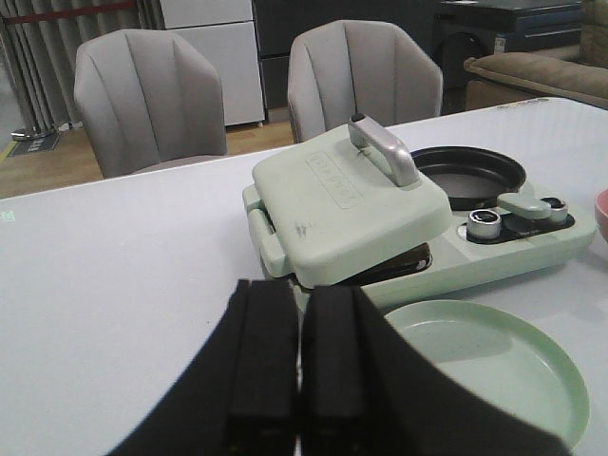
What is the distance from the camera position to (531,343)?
0.431 meters

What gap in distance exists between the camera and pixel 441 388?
7.2 centimetres

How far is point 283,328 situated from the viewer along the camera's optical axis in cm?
9.4

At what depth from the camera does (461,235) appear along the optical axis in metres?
0.508

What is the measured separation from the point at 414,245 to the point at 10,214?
2.242 ft

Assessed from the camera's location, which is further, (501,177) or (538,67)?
(538,67)

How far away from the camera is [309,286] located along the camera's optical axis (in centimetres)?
43.8

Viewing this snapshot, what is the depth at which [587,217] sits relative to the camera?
20.74 inches

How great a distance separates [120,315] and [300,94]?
95.0cm

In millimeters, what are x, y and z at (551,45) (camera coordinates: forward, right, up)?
(2004, 1052, 690)

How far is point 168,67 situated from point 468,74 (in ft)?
3.882

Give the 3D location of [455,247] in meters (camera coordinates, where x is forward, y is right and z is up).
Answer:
(0.493, 0.159, -0.043)

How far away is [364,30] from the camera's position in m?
1.439

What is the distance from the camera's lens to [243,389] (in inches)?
3.02

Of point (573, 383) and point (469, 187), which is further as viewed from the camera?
point (469, 187)

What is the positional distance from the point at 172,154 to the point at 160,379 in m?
1.419

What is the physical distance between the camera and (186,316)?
1.700ft

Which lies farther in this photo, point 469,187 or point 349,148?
point 469,187

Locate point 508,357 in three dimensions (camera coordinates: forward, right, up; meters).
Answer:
(0.426, 0.185, -0.137)

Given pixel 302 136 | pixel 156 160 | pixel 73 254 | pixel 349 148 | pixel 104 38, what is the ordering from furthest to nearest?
pixel 156 160 → pixel 104 38 → pixel 302 136 → pixel 73 254 → pixel 349 148

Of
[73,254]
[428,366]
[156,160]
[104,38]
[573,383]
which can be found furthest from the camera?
[156,160]

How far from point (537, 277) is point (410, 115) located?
0.988 m

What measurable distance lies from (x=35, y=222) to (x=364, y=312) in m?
0.783
